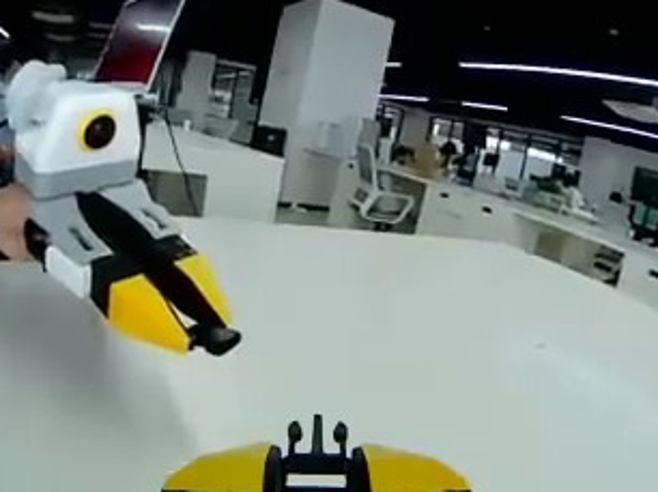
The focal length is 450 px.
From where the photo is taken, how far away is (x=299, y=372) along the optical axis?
325 millimetres

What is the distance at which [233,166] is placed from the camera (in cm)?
225.2

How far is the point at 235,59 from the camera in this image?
5.678 m

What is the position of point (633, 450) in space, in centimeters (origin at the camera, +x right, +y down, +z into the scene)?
(23.7, 15.6, 26.7)

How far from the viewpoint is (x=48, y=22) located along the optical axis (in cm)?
469.1

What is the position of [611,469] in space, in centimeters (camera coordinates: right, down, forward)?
(19.9, 15.5, 24.4)

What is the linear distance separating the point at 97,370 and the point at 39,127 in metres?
0.159

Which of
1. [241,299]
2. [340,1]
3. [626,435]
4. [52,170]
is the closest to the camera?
[52,170]

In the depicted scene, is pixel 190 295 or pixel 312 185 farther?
pixel 312 185

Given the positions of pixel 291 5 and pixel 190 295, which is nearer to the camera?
pixel 190 295

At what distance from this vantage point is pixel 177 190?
222.5cm

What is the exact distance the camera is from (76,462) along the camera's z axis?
0.595 feet

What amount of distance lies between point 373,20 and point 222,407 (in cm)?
578.8

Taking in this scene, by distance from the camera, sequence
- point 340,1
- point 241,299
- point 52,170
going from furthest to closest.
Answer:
point 340,1
point 241,299
point 52,170

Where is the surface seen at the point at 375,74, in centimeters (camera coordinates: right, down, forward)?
(58.4, -215.1, 538.2)

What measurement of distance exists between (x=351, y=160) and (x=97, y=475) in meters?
4.368

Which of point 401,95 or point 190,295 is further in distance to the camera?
point 401,95

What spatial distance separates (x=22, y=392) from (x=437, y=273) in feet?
1.951

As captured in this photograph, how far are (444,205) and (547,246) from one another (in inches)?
32.64

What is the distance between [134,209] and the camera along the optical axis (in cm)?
26.6

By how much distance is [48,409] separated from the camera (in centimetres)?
21.0

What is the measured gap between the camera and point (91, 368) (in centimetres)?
26.2

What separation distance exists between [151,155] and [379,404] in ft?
6.650
